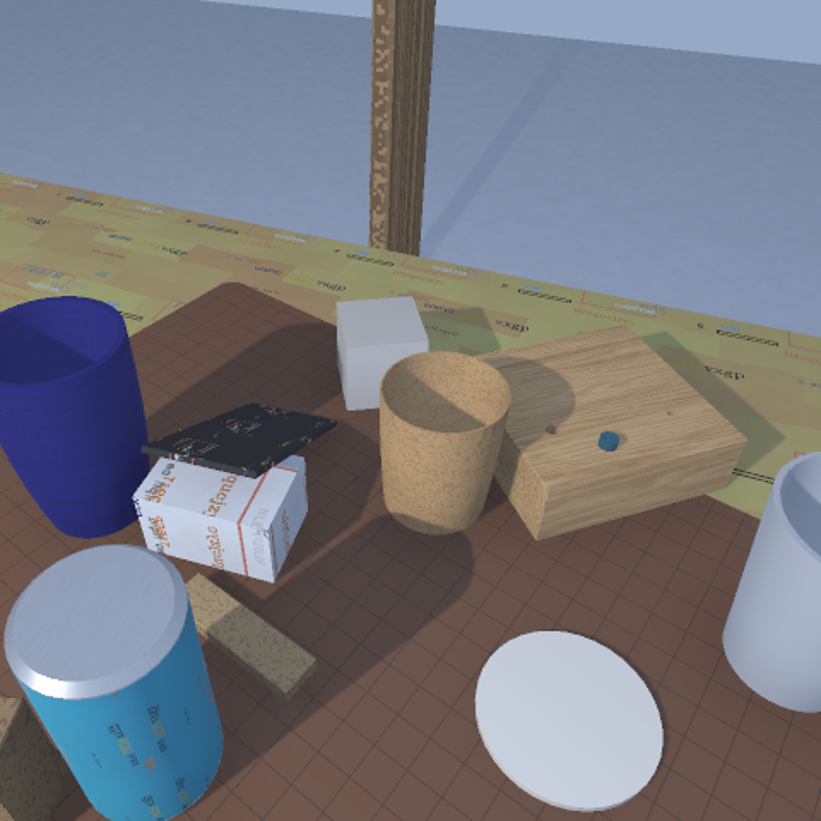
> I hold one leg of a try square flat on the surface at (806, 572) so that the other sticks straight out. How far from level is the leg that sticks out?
7°
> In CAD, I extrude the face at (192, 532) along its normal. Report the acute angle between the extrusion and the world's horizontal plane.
0°
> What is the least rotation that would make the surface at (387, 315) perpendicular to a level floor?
90°
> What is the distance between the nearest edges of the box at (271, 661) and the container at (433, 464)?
10.6 cm
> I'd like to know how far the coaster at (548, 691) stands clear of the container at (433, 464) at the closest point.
7.8 cm
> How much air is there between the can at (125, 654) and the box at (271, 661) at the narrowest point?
2.5 cm
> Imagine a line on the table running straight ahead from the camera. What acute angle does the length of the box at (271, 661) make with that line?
58°
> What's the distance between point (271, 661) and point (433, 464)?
13.5 cm
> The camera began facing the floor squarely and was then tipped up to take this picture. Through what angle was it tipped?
49°
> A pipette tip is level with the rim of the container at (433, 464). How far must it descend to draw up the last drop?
8.2 cm
